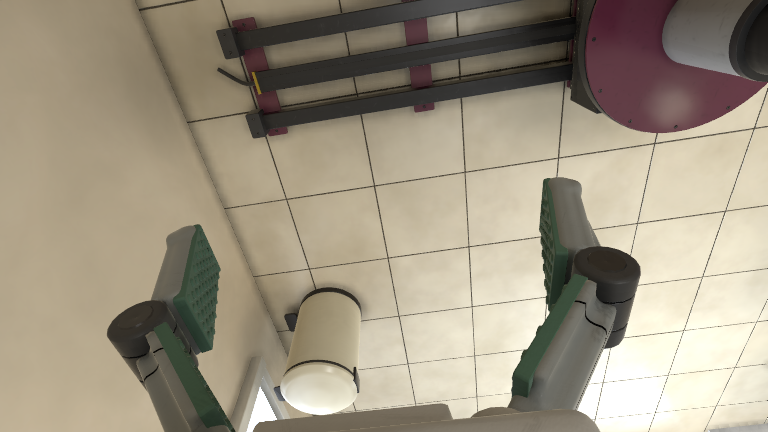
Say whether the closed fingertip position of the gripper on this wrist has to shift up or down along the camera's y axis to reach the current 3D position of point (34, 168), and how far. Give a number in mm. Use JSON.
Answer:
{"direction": "up", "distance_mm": 85}

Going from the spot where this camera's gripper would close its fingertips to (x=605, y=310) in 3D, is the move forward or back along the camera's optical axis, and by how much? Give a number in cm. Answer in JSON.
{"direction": "back", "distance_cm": 6.2}

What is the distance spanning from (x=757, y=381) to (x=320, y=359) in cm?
212.2

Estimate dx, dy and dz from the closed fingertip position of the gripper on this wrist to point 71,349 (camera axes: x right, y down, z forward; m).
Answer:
(-0.540, 0.229, 0.495)

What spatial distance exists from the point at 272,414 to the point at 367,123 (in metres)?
1.115

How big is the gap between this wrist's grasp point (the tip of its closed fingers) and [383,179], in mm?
1078

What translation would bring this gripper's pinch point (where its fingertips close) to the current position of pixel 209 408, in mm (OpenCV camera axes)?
(-33, 37, -78)

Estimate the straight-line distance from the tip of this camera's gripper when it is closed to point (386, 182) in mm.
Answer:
1083

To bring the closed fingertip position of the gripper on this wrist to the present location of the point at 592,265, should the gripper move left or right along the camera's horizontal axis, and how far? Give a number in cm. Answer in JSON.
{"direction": "right", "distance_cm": 6.0}

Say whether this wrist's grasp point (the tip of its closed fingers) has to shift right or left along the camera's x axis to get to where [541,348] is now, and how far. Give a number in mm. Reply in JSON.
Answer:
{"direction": "right", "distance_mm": 39}

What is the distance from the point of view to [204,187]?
1.167 meters

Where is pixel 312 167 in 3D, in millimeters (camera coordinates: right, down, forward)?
(-230, -156, 1203)

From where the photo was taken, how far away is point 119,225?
80.2cm

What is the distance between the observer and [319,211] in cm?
128.5

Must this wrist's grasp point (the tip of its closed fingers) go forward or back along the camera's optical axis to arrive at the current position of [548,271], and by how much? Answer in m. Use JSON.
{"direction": "back", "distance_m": 0.035}

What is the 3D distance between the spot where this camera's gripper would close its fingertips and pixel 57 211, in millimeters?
766

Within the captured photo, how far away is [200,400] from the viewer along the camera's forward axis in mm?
82

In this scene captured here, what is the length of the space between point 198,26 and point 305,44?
0.926 ft

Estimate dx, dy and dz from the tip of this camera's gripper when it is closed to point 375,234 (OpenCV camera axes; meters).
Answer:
(-0.025, 0.062, 1.178)

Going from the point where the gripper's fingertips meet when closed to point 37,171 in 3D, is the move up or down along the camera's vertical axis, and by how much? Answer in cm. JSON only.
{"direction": "up", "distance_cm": 8.0}
